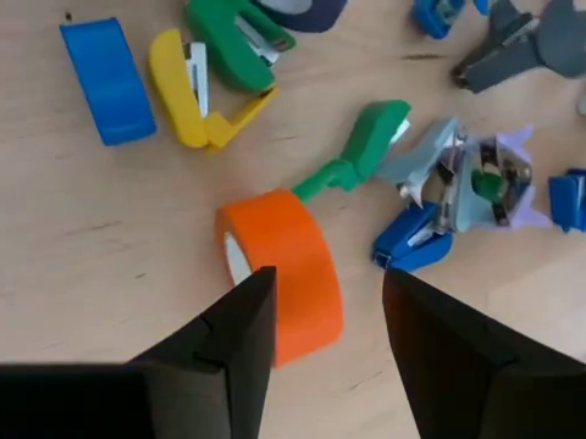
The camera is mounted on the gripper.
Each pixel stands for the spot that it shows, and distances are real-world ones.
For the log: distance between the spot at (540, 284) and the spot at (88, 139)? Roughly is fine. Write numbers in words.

twenty-nine centimetres

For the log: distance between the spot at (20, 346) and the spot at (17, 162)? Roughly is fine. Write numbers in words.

seven centimetres

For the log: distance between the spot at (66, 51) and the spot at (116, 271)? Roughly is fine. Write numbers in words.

eight centimetres

